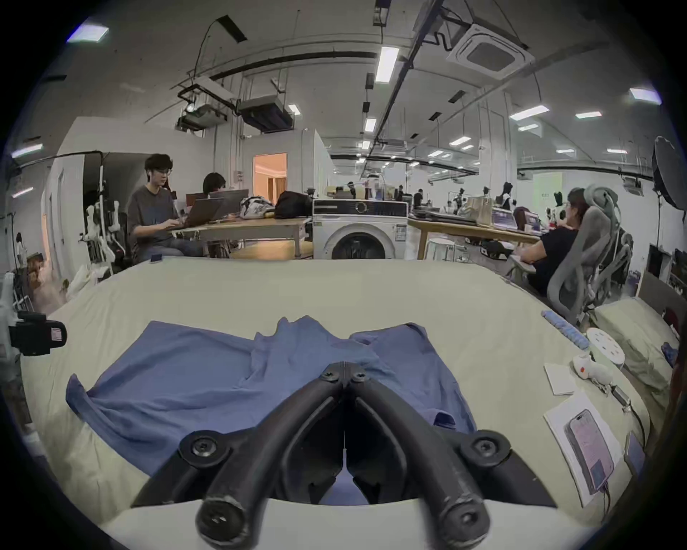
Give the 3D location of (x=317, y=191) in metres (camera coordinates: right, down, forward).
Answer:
(-0.811, -2.683, 6.112)

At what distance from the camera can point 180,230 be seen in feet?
3.261

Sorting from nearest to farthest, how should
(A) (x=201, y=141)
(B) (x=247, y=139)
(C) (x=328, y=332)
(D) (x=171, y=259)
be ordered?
(C) (x=328, y=332)
(D) (x=171, y=259)
(A) (x=201, y=141)
(B) (x=247, y=139)

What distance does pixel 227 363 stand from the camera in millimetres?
293

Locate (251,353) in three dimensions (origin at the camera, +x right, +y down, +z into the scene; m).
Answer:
(-0.158, 0.136, 0.313)

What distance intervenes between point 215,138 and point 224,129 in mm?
357

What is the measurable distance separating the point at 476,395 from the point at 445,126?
895.6 centimetres

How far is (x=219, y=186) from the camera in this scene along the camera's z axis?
5.020 ft

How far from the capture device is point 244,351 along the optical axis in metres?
0.322

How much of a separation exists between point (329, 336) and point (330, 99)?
8.600m

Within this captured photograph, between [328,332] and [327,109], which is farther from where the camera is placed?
[327,109]

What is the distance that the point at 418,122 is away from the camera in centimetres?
645.5

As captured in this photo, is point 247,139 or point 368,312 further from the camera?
point 247,139

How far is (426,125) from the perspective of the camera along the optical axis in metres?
6.483

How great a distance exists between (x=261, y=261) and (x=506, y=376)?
0.998m

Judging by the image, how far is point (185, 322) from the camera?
0.397 m

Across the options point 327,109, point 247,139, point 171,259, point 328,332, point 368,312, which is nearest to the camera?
point 328,332

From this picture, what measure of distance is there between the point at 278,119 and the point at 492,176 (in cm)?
620.6

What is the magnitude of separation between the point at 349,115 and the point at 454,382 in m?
8.693

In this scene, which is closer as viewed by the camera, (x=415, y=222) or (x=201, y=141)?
(x=415, y=222)

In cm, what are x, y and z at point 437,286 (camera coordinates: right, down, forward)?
(33.3, 3.9, 66.9)

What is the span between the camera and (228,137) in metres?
4.391

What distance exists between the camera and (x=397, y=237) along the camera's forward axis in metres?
1.229
